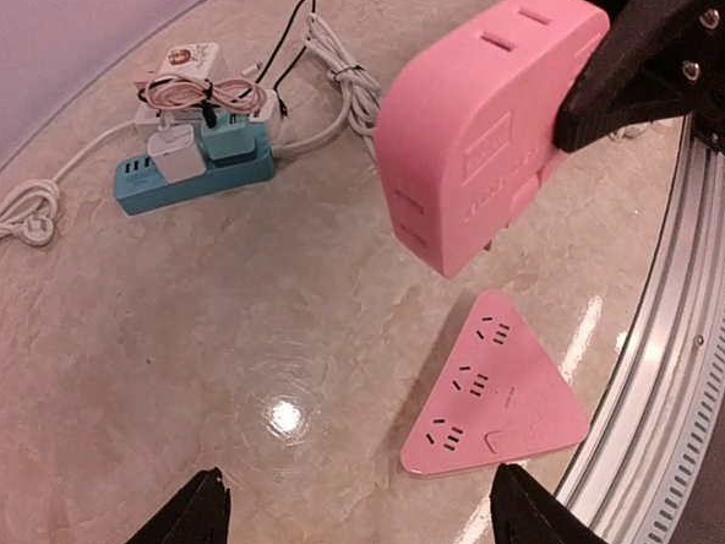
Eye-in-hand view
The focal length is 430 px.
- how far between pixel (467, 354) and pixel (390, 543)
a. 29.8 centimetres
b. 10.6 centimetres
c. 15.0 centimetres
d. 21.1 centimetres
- c.
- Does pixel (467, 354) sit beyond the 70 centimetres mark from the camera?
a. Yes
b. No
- b.
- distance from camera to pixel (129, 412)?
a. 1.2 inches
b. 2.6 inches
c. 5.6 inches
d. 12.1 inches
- d.
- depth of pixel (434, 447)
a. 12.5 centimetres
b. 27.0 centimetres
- b.
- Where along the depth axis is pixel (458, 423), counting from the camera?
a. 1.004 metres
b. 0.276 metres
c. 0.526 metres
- b.
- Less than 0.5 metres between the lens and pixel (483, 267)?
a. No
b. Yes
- b.
